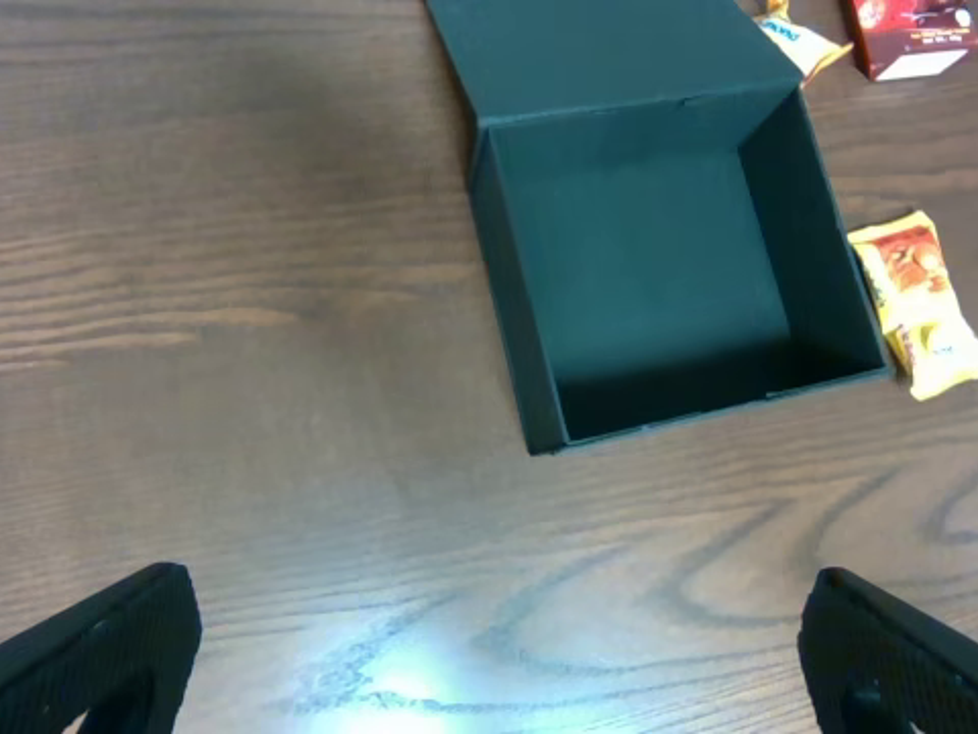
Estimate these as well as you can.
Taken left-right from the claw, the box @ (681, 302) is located 12.6 cm right.
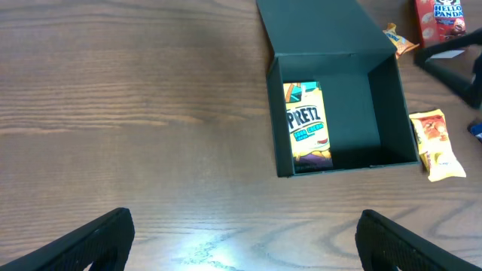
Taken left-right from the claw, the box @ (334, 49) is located 14.3 cm right.
